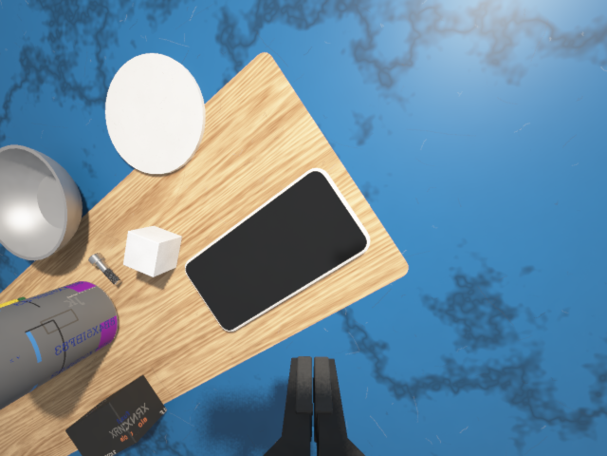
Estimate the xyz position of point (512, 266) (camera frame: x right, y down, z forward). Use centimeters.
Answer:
(14.7, 2.7, 21.3)

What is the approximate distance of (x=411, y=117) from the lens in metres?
0.214

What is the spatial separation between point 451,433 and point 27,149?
42.7cm

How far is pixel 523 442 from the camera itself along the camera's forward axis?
230 millimetres

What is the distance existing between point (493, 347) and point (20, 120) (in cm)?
47.6

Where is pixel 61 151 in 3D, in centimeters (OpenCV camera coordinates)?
(-23.9, -7.5, 29.9)

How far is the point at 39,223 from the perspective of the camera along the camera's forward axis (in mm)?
310

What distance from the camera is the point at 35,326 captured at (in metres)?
0.243

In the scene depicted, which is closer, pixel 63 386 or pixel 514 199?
pixel 514 199

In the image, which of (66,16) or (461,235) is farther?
(66,16)

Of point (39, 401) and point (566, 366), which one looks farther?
point (39, 401)

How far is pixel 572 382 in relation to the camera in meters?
0.215

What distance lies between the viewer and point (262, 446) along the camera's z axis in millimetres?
293

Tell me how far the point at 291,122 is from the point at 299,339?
0.182 m

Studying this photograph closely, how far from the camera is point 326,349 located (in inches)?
10.21

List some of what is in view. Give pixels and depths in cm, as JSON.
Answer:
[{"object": "can", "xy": [51, 335], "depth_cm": 24.9}, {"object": "box", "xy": [118, 420], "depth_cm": 27.7}, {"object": "bolt", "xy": [104, 267], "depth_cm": 29.6}, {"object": "coaster", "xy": [155, 113], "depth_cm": 26.1}, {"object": "phone", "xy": [278, 251], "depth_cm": 24.7}, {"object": "bowl", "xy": [36, 203], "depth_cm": 31.1}]

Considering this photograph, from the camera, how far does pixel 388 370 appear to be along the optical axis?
0.815 ft

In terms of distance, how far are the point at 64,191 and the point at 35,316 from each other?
10.6 centimetres
